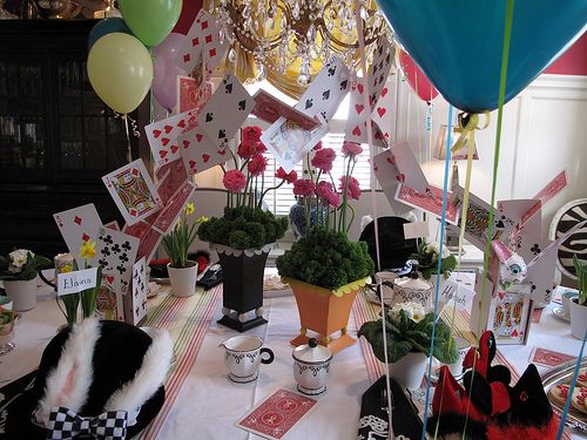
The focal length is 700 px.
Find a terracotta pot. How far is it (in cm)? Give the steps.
Position in the image: (324, 312)
Endpoints: (312, 284), (338, 351)
Size in the image = √((338 − 312)² + (351 − 284)²) = 72 px
Actual size ≈ 17.0 cm
Depth = focal length × actual size ÷ size in the image = 700 × 17.0 ÷ 72 = 165.3 cm
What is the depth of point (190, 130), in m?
1.714
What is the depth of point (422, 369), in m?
1.496
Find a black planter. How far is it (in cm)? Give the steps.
Position in the image: (242, 289)
Endpoints: (242, 251), (242, 331)
Size in the image = 331 − 251 = 80 px
Actual size ≈ 20.6 cm
Depth = focal length × actual size ÷ size in the image = 700 × 20.6 ÷ 80 = 180.3 cm
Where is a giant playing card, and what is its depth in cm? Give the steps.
Position in the image: (133, 191)
Endpoints: (121, 168), (146, 216)
Size in the image = √((146 − 121)² + (216 − 168)²) = 54 px
Actual size ≈ 13.0 cm
Depth = focal length × actual size ÷ size in the image = 700 × 13.0 ÷ 54 = 168.5 cm
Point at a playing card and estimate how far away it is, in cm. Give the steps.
Position in the image: (225, 110)
Endpoints: (213, 141), (238, 81)
Size in the image = √((238 − 213)² + (141 − 81)²) = 65 px
Actual size ≈ 15.3 cm
Depth = focal length × actual size ÷ size in the image = 700 × 15.3 ÷ 65 = 164.8 cm
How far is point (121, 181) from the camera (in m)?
1.672
